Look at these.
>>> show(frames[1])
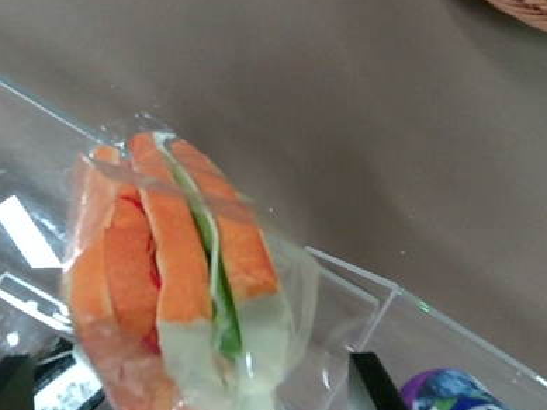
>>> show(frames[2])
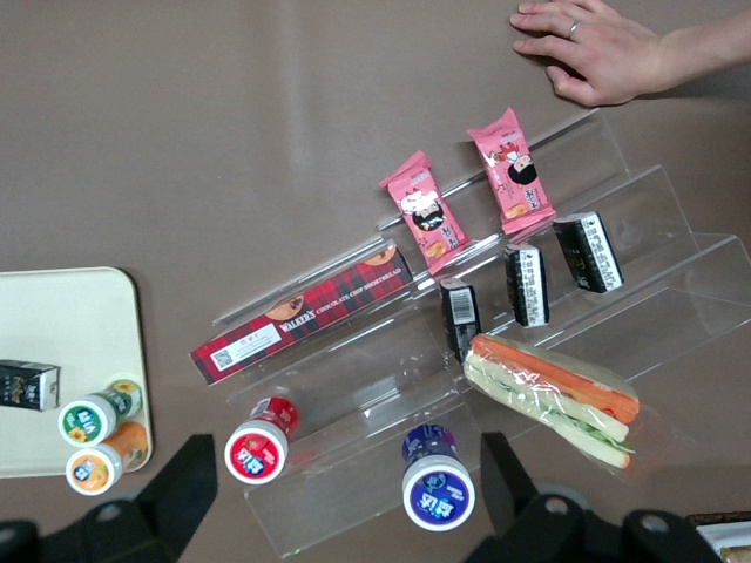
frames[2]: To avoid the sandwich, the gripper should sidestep left.
